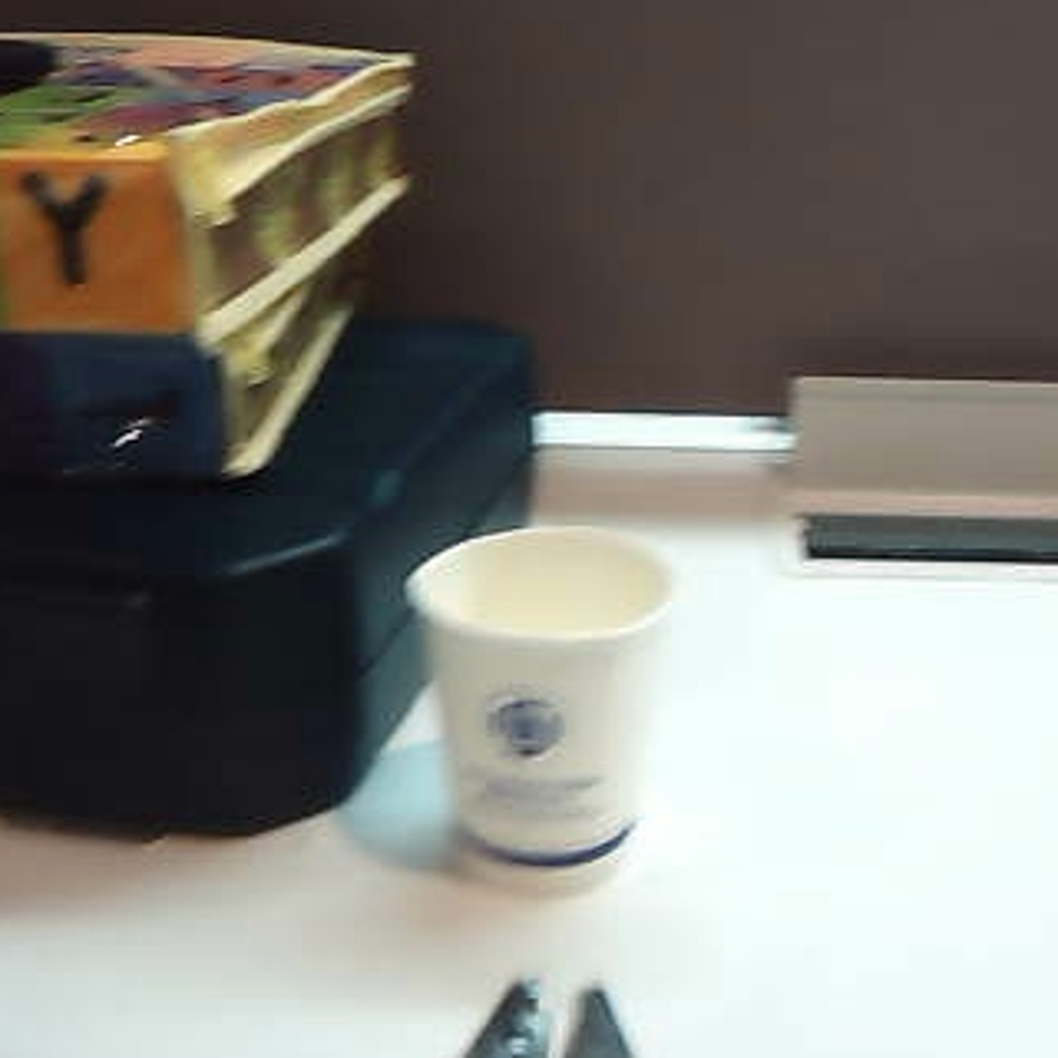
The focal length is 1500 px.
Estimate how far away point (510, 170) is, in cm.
71.4
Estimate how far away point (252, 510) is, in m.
0.452
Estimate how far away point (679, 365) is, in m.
0.752
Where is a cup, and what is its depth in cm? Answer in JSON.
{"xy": [557, 672], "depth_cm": 39.1}
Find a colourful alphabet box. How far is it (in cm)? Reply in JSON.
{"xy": [153, 193], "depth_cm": 41.7}
